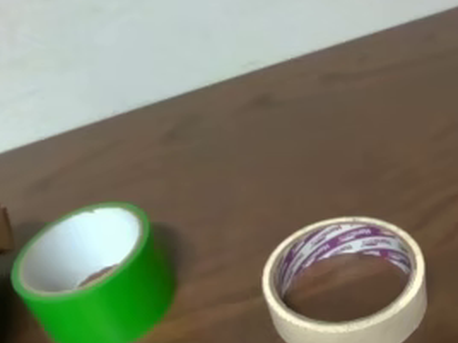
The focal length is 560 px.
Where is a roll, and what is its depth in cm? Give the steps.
Position in the image: (352, 340)
Opposite edges: (264, 293), (424, 285)
Size in pixels = √((424 − 264)² + (293 − 285)²) = 160 px
Actual size ≈ 8.4 cm
Distance = focal length × actual size ÷ size in pixels = 560 × 8.4 ÷ 160 = 29.4 cm
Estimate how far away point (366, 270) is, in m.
0.334
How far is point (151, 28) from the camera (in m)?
0.566
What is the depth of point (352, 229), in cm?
33.7
